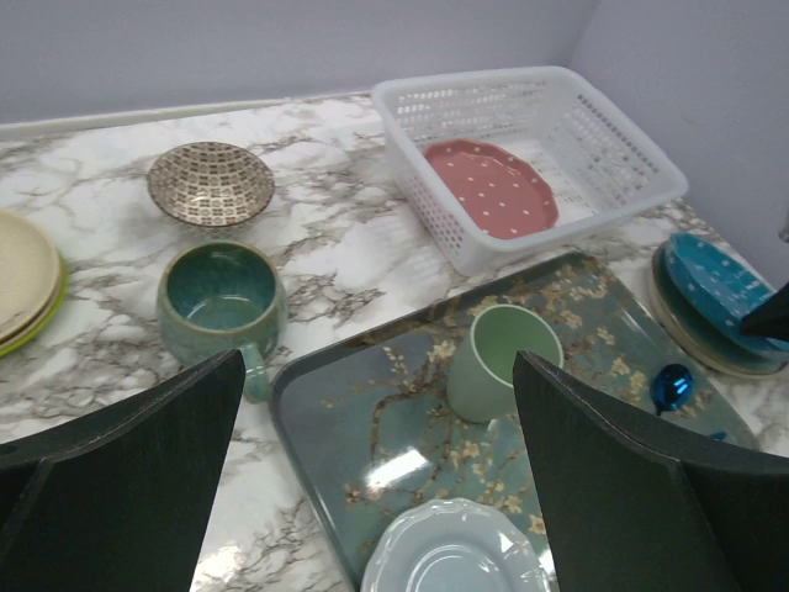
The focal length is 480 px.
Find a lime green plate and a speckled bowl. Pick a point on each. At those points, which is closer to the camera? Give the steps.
Lime green plate: pixel (54, 308), depth ≈ 40.9 cm
Speckled bowl: pixel (211, 183), depth ≈ 51.6 cm
Depths: 40.9 < 51.6
Answer: lime green plate
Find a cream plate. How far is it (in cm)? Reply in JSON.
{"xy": [25, 271], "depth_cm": 41.2}
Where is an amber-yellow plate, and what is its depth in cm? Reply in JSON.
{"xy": [676, 327], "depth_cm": 55.6}
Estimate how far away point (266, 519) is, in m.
0.37
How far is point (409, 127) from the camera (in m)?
0.61
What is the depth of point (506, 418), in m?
0.46
